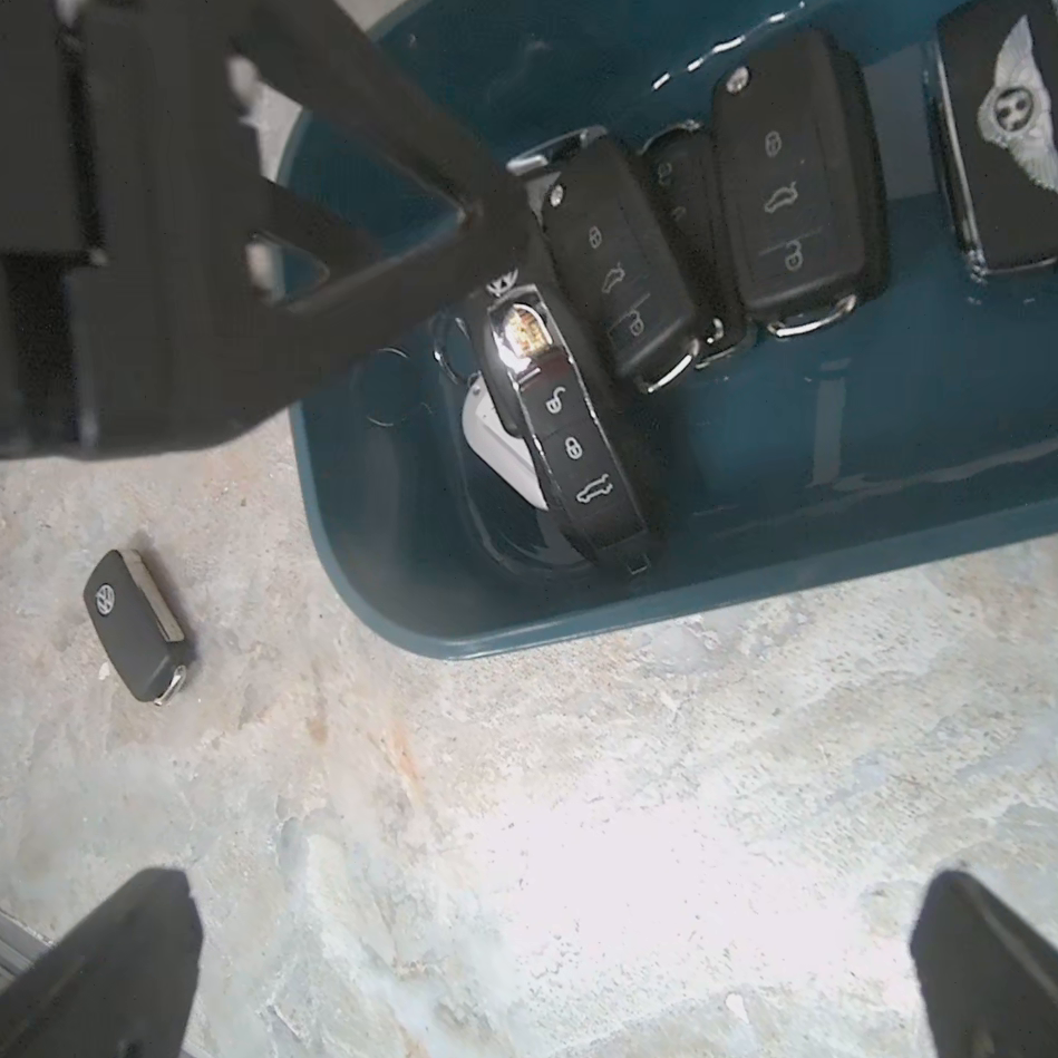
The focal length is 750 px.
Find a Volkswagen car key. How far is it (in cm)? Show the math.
Position in the image: (620, 273)
Edges: (567, 158), (672, 380)
Size in the image = √((672 − 567)² + (380 − 158)²) = 246 px
Physical size ≈ 6.9 cm
Depth = focal length × physical size ÷ size in the image = 750 × 6.9 ÷ 246 = 21.0 cm
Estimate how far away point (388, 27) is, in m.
0.211
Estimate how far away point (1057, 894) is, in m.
0.180
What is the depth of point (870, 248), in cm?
18.4
